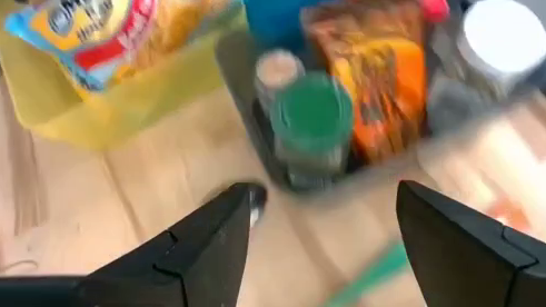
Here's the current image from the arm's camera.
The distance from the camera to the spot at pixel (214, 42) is 27.9 cm.
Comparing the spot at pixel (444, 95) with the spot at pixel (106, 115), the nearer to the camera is the spot at pixel (444, 95).
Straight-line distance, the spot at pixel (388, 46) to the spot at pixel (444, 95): 5.1 cm.
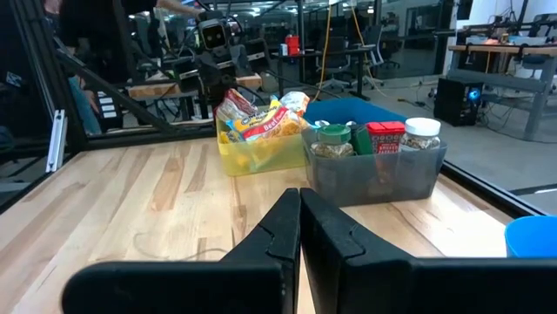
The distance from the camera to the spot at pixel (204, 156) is 62.6 cm.
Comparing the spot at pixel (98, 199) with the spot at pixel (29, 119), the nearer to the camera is the spot at pixel (98, 199).
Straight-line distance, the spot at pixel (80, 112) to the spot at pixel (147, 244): 51.1 cm.
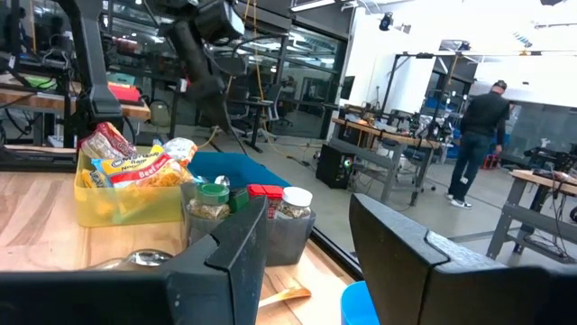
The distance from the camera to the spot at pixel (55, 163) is 60.8 cm.
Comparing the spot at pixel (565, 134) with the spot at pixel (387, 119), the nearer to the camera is the spot at pixel (387, 119).
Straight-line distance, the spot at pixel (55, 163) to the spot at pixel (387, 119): 347.6 cm.
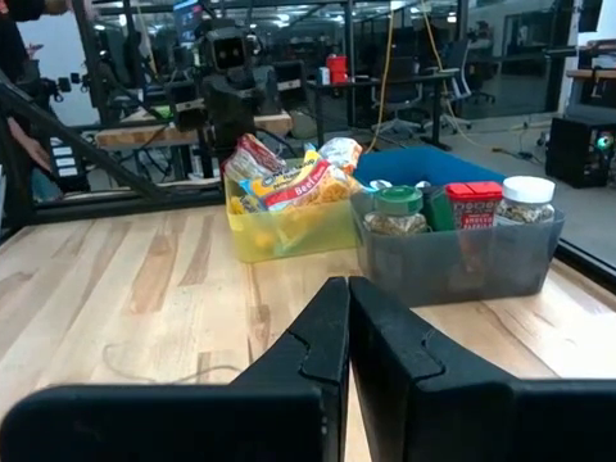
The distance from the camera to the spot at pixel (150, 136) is 165.0 cm.
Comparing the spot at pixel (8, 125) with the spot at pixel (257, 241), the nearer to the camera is the spot at pixel (257, 241).
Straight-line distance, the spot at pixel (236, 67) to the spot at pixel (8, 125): 39.3 cm.
